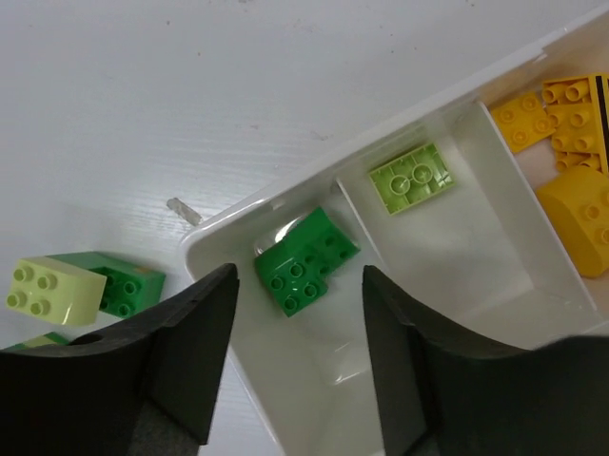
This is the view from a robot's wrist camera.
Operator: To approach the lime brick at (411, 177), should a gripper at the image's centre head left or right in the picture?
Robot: right
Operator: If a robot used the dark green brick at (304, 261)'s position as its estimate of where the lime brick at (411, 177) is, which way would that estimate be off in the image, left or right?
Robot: left
